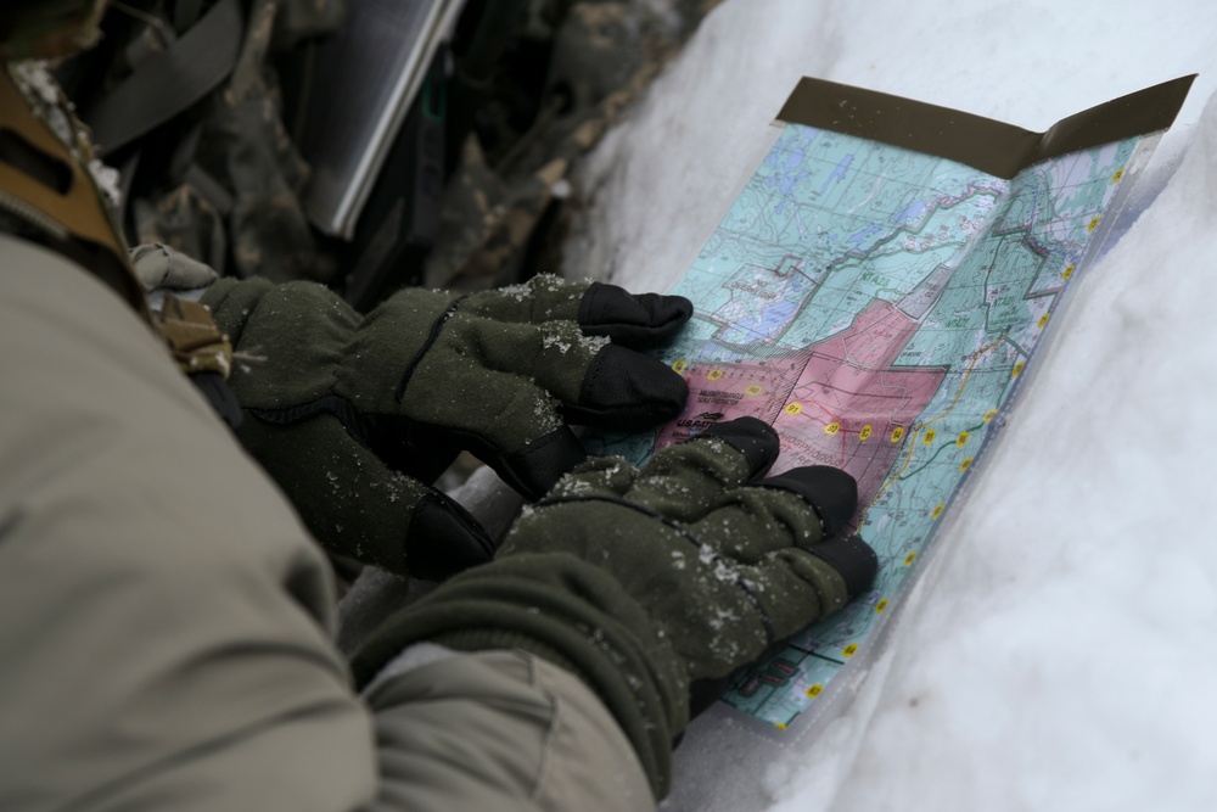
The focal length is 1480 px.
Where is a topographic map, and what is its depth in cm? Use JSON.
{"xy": [875, 339], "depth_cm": 79.8}
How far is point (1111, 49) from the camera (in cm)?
85.6
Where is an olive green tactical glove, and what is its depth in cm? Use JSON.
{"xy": [655, 578], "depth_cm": 63.8}
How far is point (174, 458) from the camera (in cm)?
50.4
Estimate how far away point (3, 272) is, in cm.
50.3
